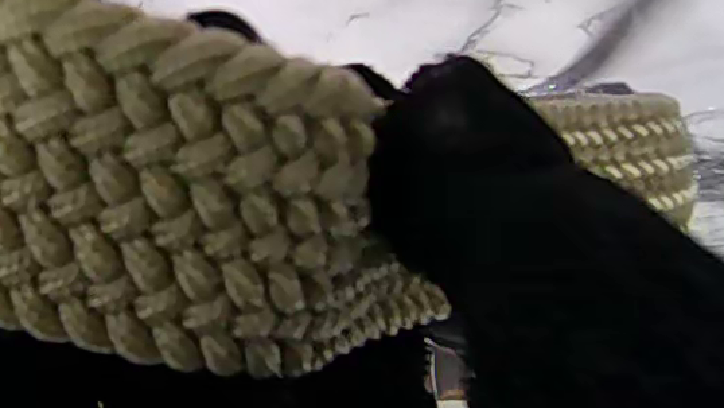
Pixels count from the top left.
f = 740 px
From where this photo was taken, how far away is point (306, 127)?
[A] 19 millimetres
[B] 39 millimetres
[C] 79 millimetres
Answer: C
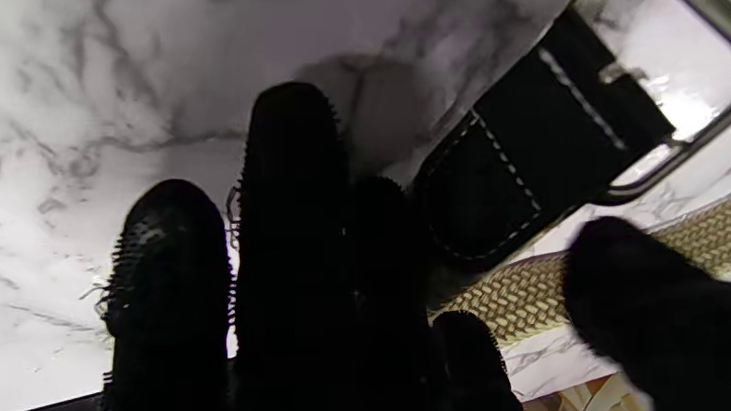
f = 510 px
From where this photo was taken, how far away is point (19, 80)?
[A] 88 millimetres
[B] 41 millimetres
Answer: A
